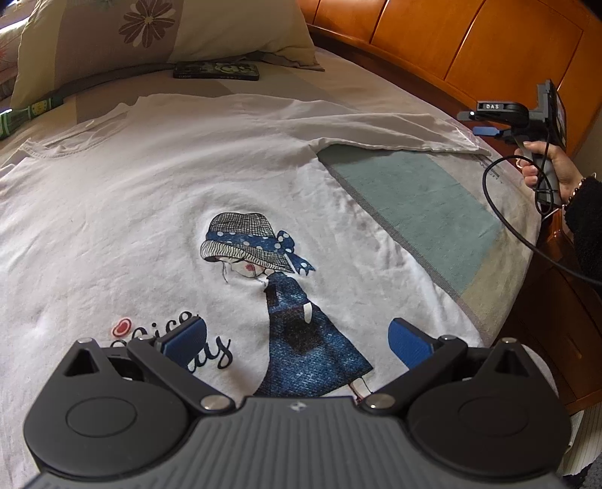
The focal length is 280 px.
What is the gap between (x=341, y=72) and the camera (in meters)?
0.567

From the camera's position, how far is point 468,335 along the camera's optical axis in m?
0.196

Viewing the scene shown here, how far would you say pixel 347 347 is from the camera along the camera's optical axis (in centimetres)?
17.8

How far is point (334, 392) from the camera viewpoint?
6.24 inches

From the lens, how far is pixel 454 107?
56.4cm

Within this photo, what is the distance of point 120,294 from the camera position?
16.3 cm

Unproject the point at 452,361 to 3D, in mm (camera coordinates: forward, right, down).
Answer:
(76, 50, 35)

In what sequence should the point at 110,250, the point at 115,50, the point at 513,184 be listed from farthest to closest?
the point at 513,184 → the point at 115,50 → the point at 110,250

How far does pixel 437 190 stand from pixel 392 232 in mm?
125

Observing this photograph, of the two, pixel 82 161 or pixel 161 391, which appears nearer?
pixel 161 391

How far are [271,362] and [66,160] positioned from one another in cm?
31.4

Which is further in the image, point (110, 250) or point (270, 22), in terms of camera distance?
point (270, 22)

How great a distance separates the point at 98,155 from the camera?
241 mm

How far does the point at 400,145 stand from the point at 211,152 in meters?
0.262

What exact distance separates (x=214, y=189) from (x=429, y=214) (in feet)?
0.749

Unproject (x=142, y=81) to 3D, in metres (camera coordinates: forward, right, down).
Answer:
(0.377, -0.280, -0.312)

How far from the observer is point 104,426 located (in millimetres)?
43
